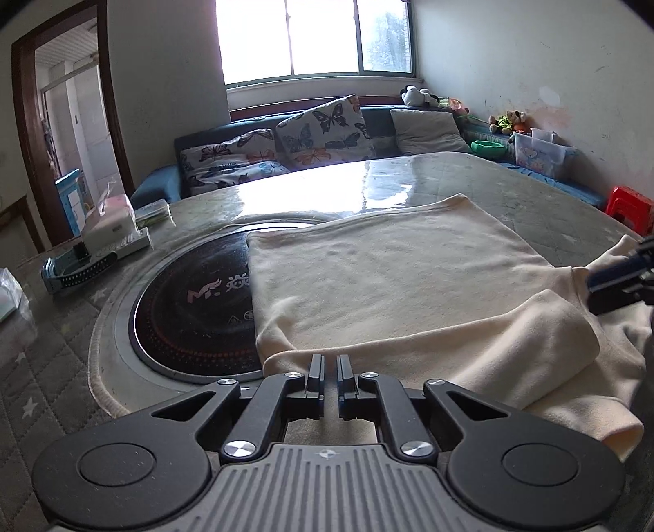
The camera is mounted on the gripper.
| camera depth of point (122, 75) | 51 inches |
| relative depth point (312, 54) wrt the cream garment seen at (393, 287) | 81 inches |
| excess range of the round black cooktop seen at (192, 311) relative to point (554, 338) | 4 inches |
